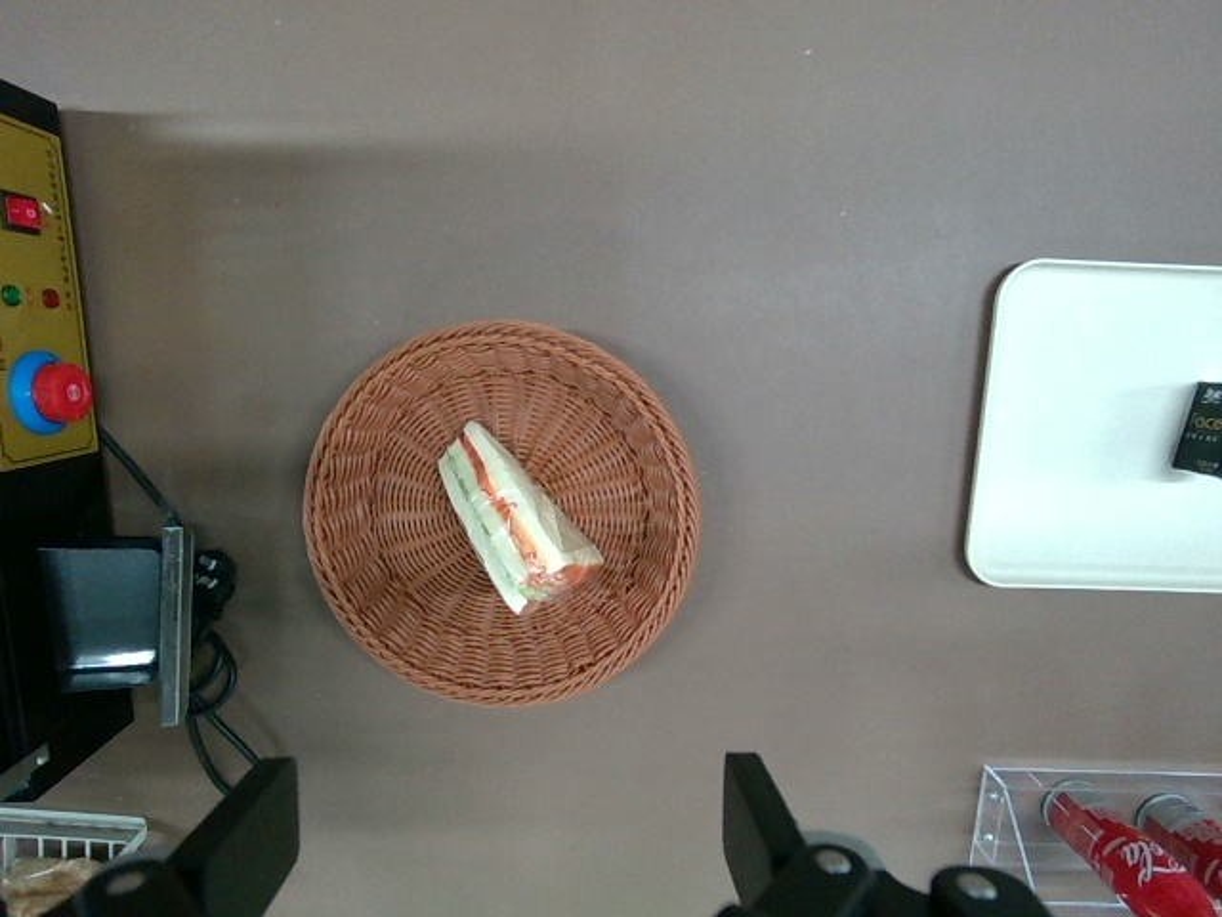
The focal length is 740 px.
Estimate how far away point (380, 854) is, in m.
0.644
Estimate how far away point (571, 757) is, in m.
0.634
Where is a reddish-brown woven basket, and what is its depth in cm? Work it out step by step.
Position in the image: (401, 574)
Endpoints: (304, 513), (697, 513)
Span in pixels = 697 - 304 = 393 px
True span ≈ 29.3 cm
Depth = focal length * true span / span in pixels = 740 * 29.3 / 393 = 55.2 cm
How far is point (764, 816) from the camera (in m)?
0.121
